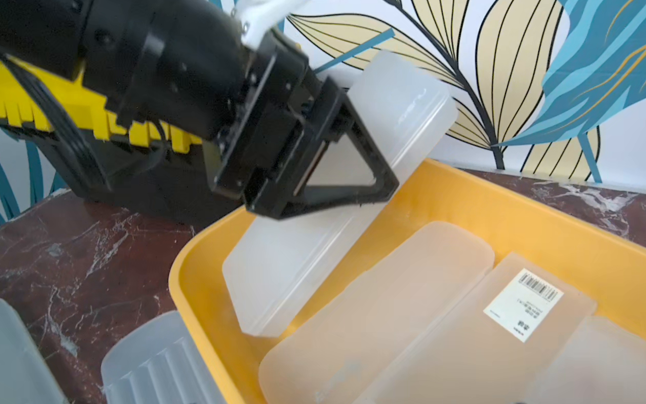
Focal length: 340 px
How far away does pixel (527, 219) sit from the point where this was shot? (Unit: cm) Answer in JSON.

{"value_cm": 26.4}

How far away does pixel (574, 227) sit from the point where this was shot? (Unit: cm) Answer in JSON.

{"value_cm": 23.7}

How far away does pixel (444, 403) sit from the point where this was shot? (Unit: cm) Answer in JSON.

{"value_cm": 20.5}

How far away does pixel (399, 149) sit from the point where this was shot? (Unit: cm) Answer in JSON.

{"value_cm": 21.4}

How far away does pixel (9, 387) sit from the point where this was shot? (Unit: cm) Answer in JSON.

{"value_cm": 29.6}

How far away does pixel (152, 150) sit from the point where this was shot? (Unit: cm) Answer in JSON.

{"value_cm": 33.2}

